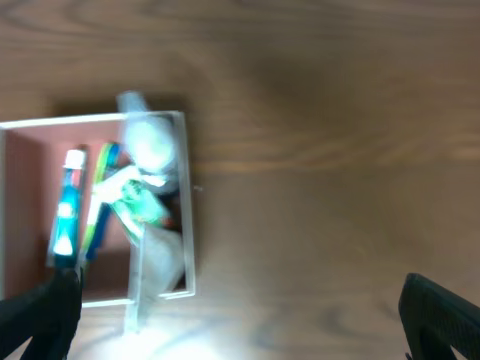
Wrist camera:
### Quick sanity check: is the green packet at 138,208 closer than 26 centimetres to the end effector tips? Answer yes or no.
no

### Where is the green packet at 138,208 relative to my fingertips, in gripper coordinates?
12.4 centimetres left / 12.5 centimetres down / 27.0 centimetres forward

